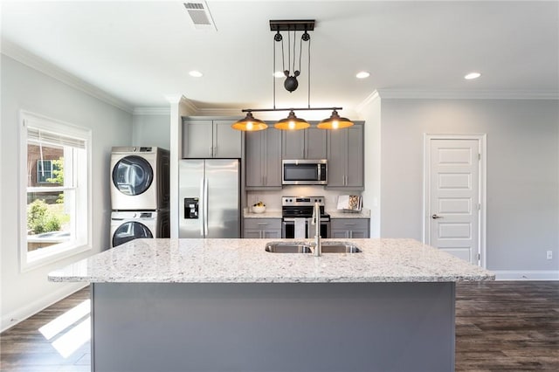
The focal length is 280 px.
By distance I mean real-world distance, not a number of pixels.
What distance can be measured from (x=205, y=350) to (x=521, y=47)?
348cm

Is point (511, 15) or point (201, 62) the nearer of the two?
point (511, 15)

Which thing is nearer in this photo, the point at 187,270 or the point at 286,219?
the point at 187,270

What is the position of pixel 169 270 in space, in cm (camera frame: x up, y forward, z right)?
(-44, 146, -58)

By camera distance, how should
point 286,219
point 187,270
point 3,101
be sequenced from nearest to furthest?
point 187,270
point 3,101
point 286,219

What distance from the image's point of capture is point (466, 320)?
8.75 ft

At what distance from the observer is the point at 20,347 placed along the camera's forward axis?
86.7 inches

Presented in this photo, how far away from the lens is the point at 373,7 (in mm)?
1934

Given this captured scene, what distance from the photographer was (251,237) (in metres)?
3.98

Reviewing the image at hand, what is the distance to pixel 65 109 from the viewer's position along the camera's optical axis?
3195mm

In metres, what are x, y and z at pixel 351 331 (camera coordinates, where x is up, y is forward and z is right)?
(-0.83, 1.59, 0.41)

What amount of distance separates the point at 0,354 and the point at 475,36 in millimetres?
4517

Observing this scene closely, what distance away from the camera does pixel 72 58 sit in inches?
107

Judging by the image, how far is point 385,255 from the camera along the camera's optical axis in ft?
5.79

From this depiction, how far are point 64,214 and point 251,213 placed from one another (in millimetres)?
2405

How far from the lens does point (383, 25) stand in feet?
7.05

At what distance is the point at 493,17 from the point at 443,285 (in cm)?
196

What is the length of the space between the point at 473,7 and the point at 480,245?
2.99m

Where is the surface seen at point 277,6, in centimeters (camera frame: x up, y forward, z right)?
(124, 192, -2)

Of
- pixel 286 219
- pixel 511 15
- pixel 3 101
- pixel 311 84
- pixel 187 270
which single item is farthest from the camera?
pixel 286 219

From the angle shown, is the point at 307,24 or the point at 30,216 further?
the point at 30,216

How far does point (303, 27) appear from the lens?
2.12 m

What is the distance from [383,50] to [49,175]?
12.3 ft
